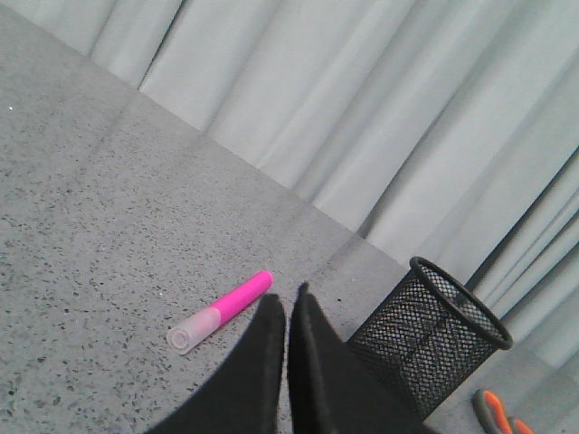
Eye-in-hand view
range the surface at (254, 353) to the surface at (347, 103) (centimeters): 60.3
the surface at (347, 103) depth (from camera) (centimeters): 65.4
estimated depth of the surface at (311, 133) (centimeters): 65.8
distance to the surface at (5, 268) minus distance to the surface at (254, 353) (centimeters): 13.8
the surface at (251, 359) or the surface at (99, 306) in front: surface at (251, 359)
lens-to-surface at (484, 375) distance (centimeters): 54.7
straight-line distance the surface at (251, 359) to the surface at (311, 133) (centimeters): 59.3
